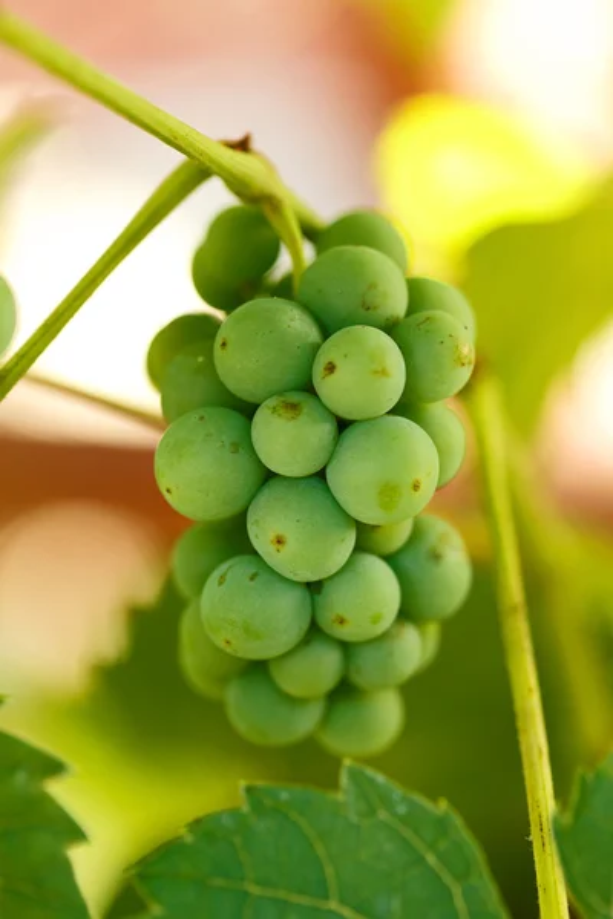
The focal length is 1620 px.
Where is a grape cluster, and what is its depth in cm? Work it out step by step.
Position in the image: (313, 477)
Edge pixels: (322, 233), (331, 752)
Apparent size = sqrt((331 - 322)^2 + (752 - 233)^2) = 519 px
True size: about 6.7 cm
Depth = focal length * true size / apparent size = 1620 * 6.7 / 519 = 20.9 cm
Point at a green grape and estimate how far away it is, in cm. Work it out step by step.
Position in the image: (209, 464)
Edge pixels: (207, 409), (209, 520)
Apparent size = sqrt((209 - 207)^2 + (520 - 409)^2) = 111 px
True size: about 1.4 cm
Depth = focal length * true size / apparent size = 1620 * 1.4 / 111 = 20.4 cm
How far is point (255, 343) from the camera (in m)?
0.202
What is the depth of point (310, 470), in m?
0.204
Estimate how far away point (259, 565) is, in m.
0.211
